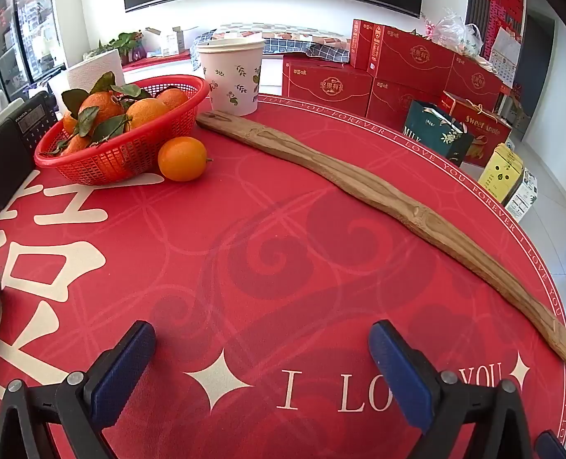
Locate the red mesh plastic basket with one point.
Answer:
[130,152]

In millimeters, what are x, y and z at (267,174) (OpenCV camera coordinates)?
(-11, -41, 186)

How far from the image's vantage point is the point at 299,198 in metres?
0.17

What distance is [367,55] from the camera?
1.01 m

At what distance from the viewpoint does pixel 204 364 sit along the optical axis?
0.10 meters

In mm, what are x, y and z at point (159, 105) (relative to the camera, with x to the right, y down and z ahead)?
(-84, -90, 149)

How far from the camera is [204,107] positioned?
269 millimetres

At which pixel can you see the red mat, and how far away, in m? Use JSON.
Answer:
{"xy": [268, 258], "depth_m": 0.138}

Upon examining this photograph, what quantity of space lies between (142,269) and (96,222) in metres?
0.07

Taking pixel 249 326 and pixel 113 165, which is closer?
pixel 249 326

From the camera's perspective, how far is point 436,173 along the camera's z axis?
0.708 ft

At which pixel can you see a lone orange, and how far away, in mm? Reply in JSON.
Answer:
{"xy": [182, 158], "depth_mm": 156}

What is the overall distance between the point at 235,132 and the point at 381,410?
0.746 feet

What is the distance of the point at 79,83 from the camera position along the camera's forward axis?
7.97 inches

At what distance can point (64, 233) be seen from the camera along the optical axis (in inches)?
5.50

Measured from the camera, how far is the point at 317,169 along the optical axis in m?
0.19

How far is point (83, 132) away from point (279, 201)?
0.16 metres

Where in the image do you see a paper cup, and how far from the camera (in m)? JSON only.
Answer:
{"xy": [230, 77], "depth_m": 0.214}

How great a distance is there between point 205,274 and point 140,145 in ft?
0.34

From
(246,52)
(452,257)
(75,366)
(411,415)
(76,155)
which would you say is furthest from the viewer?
(246,52)

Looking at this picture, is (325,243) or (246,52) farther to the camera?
(246,52)
